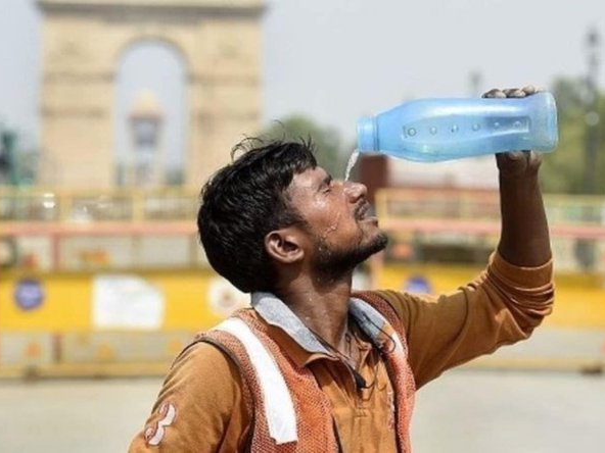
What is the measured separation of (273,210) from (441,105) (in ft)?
1.34

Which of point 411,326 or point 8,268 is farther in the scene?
point 8,268

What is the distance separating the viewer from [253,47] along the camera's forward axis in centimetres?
6451

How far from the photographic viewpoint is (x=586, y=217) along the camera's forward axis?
1549 centimetres

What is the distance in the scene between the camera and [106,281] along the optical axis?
10.6m

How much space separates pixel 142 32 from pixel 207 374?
68177 millimetres

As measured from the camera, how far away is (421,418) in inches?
349

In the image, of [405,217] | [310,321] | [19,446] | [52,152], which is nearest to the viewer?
[310,321]

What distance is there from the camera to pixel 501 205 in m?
2.40

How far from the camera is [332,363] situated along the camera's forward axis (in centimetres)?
216

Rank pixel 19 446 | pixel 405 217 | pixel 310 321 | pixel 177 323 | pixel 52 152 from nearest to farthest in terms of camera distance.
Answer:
1. pixel 310 321
2. pixel 19 446
3. pixel 177 323
4. pixel 405 217
5. pixel 52 152

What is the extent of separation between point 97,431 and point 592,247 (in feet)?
34.0

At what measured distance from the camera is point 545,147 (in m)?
2.30

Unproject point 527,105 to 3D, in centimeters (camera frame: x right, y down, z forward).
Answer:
(42, -22, 225)

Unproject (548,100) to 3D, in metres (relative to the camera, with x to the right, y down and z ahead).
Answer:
(0.45, -0.23, 2.25)

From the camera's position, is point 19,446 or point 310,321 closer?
point 310,321

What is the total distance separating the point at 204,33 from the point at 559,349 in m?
55.7

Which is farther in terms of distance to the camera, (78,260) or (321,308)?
(78,260)

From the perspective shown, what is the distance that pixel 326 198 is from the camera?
2.20 meters

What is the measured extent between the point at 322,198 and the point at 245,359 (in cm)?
33

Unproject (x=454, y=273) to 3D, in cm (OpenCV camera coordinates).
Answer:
(138, 43, 1107)

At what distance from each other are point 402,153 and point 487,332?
42 centimetres

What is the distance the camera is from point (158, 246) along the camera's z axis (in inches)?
477
